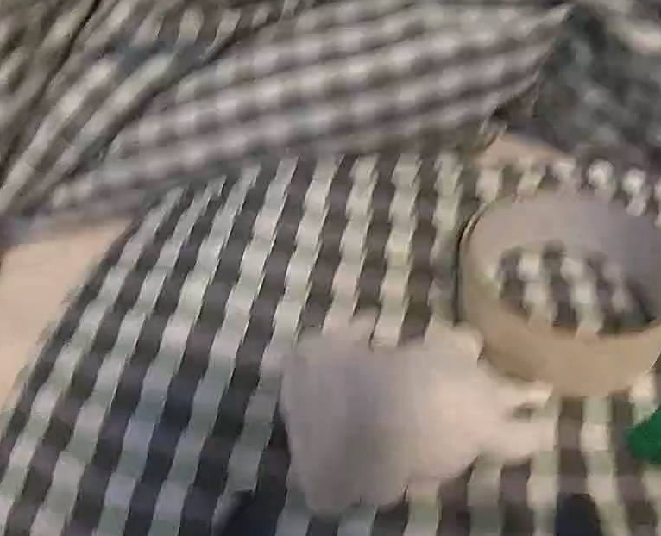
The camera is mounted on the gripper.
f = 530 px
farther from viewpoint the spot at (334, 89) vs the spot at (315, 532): the spot at (334, 89)
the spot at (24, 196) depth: 23.9 cm
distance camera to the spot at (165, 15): 21.9 cm
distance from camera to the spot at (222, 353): 18.6 cm
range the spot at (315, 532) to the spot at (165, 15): 22.1 cm
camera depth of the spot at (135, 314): 19.8 cm
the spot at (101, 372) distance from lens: 17.8 cm
